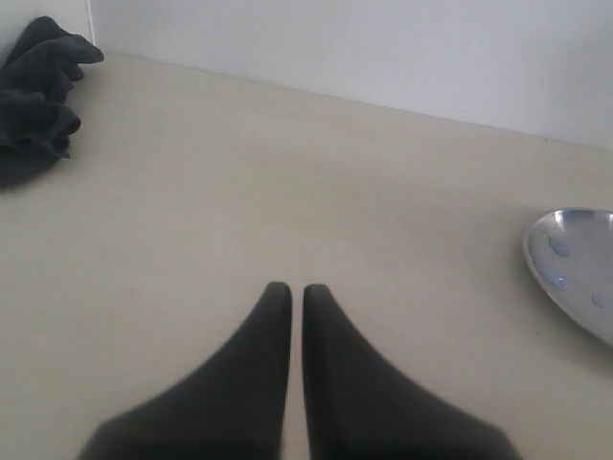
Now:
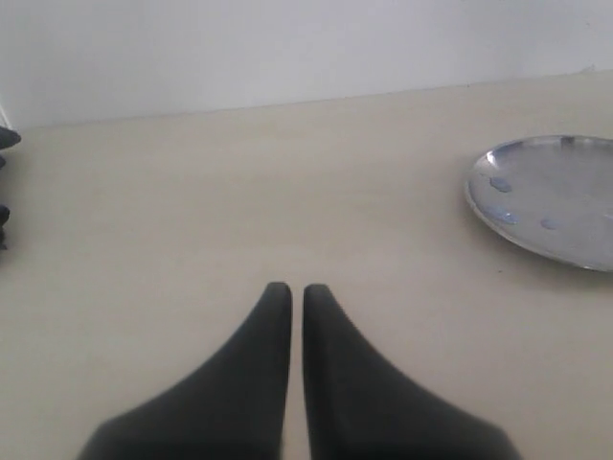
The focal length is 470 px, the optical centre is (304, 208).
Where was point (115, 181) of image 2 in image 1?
[182, 126]
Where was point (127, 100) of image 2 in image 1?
[213, 52]
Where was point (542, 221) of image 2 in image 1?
[593, 297]
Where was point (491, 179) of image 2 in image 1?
[551, 239]
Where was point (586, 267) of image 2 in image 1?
out of view
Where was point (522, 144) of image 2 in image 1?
[594, 214]
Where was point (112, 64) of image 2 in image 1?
[210, 14]
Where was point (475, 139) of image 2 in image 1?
[542, 194]
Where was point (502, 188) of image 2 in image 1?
[559, 251]
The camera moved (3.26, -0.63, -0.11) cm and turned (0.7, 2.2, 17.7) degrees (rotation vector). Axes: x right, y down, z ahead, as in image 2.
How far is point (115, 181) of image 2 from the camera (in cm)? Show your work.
Match in image 1: (182, 126)
Lens distortion: small
Without the rotation = (182, 126) rotated by (-0.7, -2.2, -17.7) degrees = (144, 175)
Shift in x = 144 - 115 = 29 px
Pixels from centre = 144 - 304 = -160 px
Depth = (focal length * move right - pixels from centre * move ahead) / shift = (470 * 3.26 - (-160) * (-0.11)) / 29 = (1532.2 - 17.6) / 29 = 1514.6 / 29 = 52.2 cm
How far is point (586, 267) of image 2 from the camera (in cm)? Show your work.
Match in image 1: out of view, so can't triangulate
Estimated depth ≈ 33.5 cm
